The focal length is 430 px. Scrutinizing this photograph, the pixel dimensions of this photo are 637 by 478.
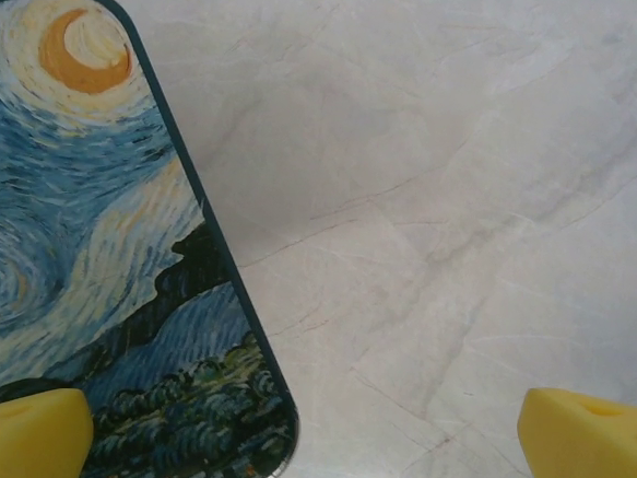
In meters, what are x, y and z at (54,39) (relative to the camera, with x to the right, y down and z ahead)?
(-0.060, -0.045, 0.096)

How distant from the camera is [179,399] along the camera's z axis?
97 mm

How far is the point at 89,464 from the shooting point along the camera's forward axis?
90 millimetres

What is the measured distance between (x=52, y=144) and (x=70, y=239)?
0.022m

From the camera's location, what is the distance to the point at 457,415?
200 mm

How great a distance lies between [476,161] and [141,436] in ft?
0.622

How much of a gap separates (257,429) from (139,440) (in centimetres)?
2.7

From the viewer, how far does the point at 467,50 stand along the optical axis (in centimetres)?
22.1

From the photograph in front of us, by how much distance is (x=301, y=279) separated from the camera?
7.28 inches

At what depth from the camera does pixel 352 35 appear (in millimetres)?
203

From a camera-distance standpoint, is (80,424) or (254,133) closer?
(80,424)

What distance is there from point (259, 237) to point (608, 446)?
0.451 feet

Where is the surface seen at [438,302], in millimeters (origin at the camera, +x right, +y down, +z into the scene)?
(56, 30, 203)

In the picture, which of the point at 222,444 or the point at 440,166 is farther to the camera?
the point at 440,166

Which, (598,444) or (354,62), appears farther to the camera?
(354,62)

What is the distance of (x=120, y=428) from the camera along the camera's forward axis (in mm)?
93

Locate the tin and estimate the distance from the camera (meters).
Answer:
(67, 259), 0.093 meters

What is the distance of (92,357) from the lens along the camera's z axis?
0.304 ft
